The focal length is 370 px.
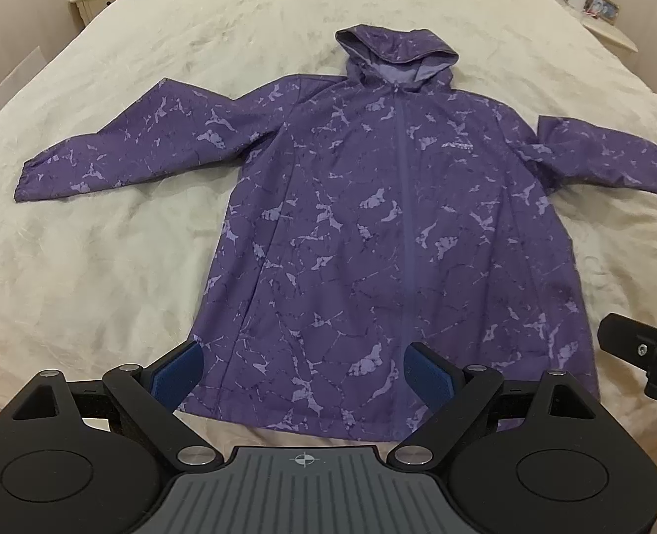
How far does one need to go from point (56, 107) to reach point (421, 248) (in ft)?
2.151

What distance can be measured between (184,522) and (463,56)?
81.7cm

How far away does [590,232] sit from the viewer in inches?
17.29

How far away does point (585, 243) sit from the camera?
16.67 inches

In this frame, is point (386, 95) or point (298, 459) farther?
point (386, 95)

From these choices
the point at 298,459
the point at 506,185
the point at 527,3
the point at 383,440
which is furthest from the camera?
the point at 527,3

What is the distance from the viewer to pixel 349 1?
0.754m

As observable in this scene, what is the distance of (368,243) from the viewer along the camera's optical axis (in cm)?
39.5

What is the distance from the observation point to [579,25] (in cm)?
82.0

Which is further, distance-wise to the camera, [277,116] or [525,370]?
[277,116]

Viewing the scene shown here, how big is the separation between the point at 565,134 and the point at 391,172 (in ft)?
1.009

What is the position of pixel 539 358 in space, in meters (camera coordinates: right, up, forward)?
(0.226, -0.095, 0.337)

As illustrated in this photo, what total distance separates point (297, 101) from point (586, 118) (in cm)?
53.6

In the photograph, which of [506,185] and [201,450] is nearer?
[201,450]

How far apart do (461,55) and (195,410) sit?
77.1cm

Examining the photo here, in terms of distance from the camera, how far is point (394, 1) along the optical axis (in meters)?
0.774

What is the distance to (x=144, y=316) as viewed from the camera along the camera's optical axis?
34.5 cm

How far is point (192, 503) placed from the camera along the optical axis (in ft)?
0.158

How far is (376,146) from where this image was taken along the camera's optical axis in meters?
0.480

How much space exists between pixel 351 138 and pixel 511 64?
1.533ft

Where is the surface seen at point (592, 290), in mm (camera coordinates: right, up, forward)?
(349, -29, 393)

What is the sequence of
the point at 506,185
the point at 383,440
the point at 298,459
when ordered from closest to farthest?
1. the point at 298,459
2. the point at 383,440
3. the point at 506,185

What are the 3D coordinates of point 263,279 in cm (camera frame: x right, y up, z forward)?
(-6.4, -1.2, 35.9)
